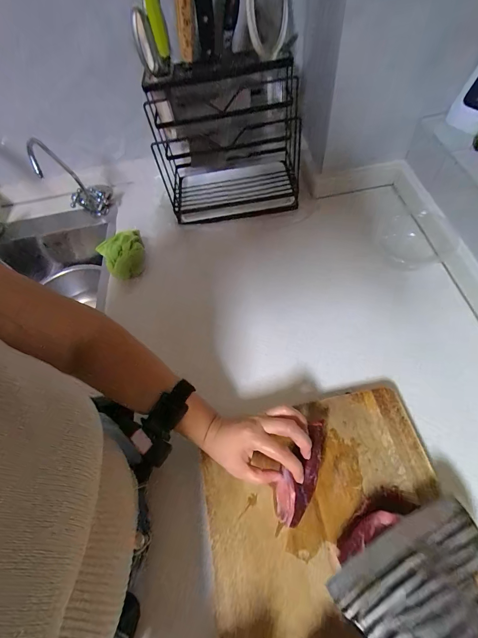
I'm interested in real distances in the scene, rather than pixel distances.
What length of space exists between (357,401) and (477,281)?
0.959 feet

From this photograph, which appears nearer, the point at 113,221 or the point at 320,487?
the point at 320,487

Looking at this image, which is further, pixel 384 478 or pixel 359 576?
pixel 384 478

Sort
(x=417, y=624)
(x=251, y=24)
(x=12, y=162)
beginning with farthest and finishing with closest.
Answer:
(x=12, y=162) > (x=251, y=24) > (x=417, y=624)

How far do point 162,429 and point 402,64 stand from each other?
2.357ft

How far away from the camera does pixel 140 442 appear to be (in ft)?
1.174

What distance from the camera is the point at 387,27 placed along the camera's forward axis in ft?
1.269

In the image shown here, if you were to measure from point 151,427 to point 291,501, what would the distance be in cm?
19.2

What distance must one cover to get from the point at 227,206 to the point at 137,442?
519 mm

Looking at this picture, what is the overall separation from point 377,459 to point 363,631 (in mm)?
162

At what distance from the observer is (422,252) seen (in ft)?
1.722

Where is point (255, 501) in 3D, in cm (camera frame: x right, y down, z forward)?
(2.0, 22.9, 36.1)

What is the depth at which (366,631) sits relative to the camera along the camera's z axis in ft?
0.856

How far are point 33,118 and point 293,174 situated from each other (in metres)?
0.676

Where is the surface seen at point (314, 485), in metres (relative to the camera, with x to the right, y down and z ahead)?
(0.084, 0.187, 0.324)

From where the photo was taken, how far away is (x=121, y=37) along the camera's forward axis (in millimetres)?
573

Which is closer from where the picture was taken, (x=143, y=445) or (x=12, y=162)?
(x=143, y=445)

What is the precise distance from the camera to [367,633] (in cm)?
26.1

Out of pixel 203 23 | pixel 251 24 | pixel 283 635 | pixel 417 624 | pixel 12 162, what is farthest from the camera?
pixel 12 162

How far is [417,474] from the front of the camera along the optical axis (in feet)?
1.157

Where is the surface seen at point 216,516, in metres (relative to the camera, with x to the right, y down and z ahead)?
(-0.028, 0.244, 0.357)

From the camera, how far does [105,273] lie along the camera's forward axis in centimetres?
79.2

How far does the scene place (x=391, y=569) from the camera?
0.932 feet
